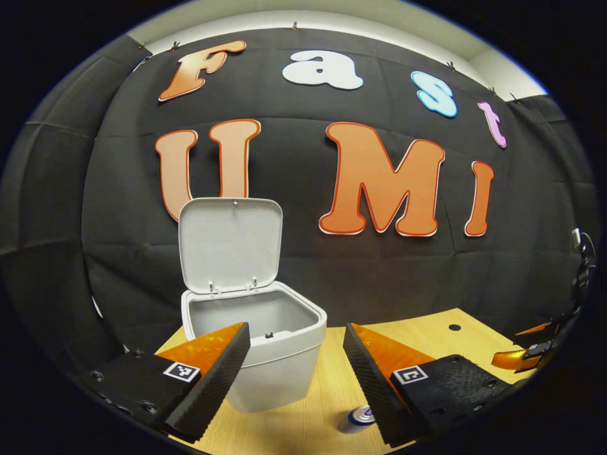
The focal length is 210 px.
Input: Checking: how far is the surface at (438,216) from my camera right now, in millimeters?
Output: The depth of the surface at (438,216) is 521 mm.
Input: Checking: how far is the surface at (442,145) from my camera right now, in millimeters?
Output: The depth of the surface at (442,145) is 475 mm.
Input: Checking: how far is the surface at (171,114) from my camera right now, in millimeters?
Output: The depth of the surface at (171,114) is 428 mm.
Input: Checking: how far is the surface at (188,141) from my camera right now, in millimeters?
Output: The depth of the surface at (188,141) is 440 mm.
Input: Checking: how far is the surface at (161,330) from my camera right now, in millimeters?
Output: The depth of the surface at (161,330) is 535 mm.
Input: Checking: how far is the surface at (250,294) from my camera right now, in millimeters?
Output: The depth of the surface at (250,294) is 387 mm.
